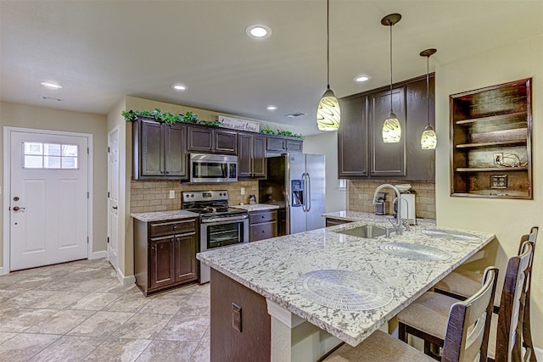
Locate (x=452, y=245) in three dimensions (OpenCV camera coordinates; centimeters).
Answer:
(127, 45, 189)

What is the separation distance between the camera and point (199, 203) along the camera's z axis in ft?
13.8

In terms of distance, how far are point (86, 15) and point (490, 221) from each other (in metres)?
3.51

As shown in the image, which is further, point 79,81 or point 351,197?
point 351,197

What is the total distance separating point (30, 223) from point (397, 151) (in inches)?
211

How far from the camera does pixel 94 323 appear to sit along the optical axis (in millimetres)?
2625

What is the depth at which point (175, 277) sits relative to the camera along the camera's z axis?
336cm

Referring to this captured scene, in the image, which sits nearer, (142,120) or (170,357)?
(170,357)

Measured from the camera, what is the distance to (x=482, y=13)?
180 cm

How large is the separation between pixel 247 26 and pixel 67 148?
13.3 feet

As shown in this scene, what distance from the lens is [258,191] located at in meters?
5.01

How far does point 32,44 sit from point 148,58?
859mm

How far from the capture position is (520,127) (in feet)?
7.88

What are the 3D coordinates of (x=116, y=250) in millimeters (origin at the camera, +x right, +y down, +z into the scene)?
(-2283, 1026, 3980)

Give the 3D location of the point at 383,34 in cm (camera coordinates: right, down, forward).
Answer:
(86, -113, 208)

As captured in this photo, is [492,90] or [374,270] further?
[492,90]

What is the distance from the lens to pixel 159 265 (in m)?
3.23

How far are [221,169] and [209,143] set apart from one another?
42 cm

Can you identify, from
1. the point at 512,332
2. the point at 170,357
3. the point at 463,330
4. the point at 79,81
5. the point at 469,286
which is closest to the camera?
the point at 463,330

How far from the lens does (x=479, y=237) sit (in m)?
2.14

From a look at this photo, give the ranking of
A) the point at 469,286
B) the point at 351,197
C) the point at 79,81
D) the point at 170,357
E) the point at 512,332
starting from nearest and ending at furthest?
the point at 512,332 < the point at 469,286 < the point at 170,357 < the point at 79,81 < the point at 351,197

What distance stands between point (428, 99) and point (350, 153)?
106 cm

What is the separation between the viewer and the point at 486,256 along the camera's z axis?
7.75 ft
